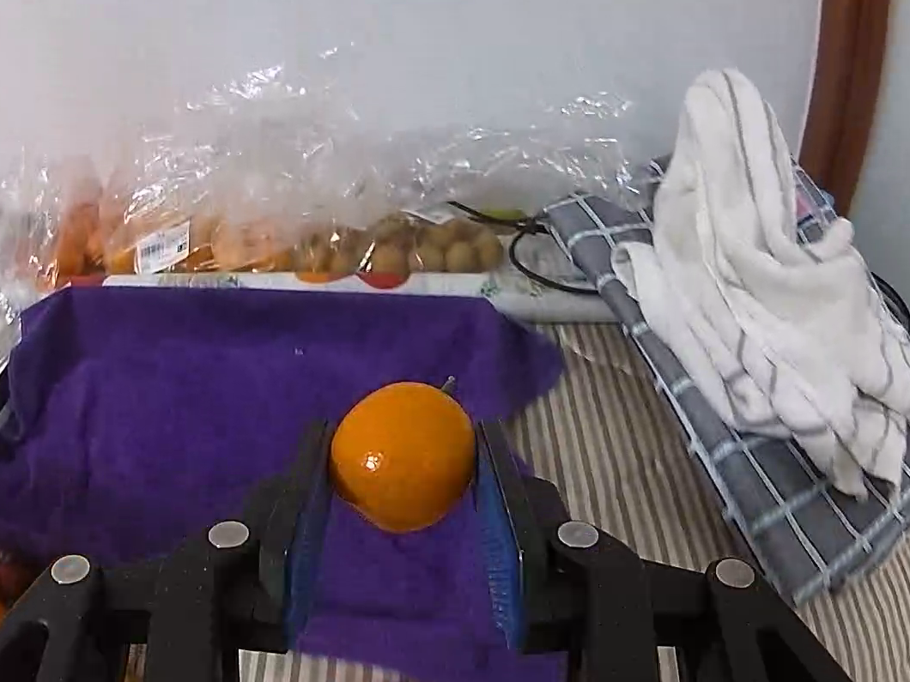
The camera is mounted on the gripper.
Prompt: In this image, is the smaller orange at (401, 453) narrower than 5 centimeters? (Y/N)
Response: Y

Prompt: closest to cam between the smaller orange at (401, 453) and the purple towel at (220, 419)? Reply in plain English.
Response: The smaller orange is nearer.

